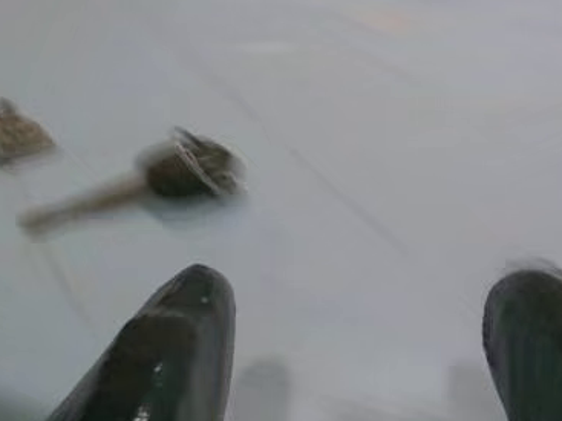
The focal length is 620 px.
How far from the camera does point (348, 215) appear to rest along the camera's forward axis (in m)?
0.207

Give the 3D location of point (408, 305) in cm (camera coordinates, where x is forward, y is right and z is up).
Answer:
(17.0, 3.6, -2.7)

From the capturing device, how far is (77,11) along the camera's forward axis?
0.377 meters

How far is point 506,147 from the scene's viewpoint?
0.874ft

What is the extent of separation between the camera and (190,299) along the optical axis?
0.087 metres

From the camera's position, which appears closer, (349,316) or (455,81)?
(349,316)

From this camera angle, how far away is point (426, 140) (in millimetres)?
265

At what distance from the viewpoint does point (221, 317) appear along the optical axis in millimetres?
93

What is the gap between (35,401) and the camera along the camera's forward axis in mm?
135

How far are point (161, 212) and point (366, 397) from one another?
92 millimetres

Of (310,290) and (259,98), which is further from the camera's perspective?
(259,98)

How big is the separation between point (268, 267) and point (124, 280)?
0.041 metres

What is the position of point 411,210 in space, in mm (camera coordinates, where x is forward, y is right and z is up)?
(213, 46, 0)

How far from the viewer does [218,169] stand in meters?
0.206

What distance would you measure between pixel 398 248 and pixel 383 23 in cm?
26.9

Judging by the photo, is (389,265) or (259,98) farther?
(259,98)

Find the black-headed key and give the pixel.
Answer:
(179,173)

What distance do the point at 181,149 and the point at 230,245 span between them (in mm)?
43
